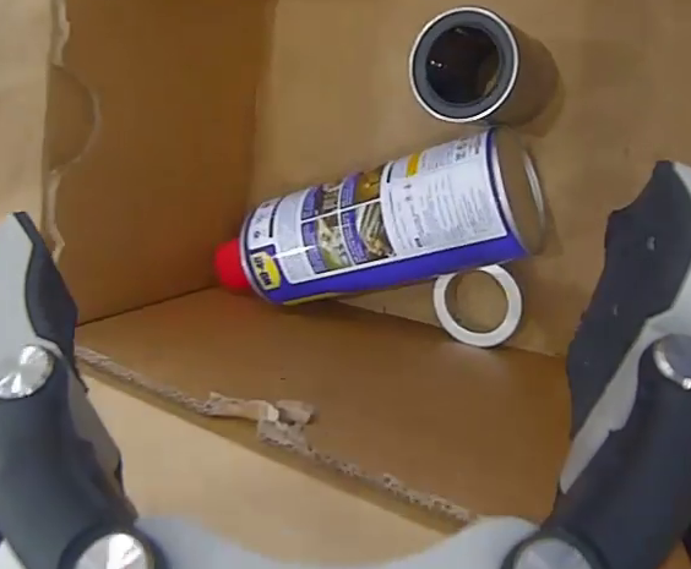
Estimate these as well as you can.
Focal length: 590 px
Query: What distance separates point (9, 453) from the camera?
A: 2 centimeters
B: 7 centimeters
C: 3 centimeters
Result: B
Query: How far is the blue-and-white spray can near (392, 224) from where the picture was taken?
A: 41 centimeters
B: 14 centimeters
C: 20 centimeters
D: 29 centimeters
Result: D
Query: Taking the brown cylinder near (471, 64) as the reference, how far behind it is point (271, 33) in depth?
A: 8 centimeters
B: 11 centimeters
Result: B
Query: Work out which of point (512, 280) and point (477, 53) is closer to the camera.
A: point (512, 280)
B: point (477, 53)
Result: B
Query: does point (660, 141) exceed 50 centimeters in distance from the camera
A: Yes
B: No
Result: B
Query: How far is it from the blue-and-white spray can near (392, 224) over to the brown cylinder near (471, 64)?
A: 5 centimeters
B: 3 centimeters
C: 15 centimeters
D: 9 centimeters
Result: D
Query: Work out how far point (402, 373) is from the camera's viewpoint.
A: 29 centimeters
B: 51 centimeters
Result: A
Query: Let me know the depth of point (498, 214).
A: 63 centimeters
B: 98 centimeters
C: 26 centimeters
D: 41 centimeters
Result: C
